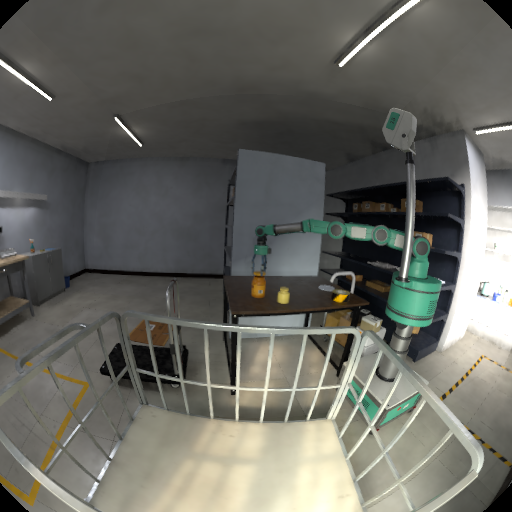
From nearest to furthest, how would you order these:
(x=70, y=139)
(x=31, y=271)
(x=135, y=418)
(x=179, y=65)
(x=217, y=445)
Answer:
(x=217, y=445)
(x=135, y=418)
(x=179, y=65)
(x=31, y=271)
(x=70, y=139)

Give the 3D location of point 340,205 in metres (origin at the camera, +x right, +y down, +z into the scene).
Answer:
(1.784, -1.066, 4.019)

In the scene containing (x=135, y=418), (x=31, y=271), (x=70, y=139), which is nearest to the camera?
(x=135, y=418)

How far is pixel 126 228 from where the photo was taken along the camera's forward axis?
397.4cm

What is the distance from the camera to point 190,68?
1.241 m

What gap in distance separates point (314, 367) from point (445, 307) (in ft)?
5.693

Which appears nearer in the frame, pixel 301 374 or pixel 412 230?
pixel 412 230

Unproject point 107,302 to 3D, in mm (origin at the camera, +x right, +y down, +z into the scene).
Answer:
(-2329, 729, 2597)

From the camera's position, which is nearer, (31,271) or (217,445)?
(217,445)

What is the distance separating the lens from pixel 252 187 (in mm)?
1950

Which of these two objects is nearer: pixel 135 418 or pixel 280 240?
pixel 135 418

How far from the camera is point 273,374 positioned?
5.277 ft

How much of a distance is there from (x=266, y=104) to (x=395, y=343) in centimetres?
260.0

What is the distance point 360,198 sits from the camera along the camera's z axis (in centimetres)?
333.9

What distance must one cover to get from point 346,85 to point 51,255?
4606mm

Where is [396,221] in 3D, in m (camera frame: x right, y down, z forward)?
(2.070, -0.508, 2.524)

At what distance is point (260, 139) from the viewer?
9.958 ft

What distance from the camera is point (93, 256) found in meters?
3.872

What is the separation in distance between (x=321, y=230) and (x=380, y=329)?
1.204 metres

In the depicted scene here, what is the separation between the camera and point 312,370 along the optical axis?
165.9 centimetres

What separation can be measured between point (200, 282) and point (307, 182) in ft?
9.978

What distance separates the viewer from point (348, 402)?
1151 mm

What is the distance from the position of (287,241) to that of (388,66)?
6.493ft
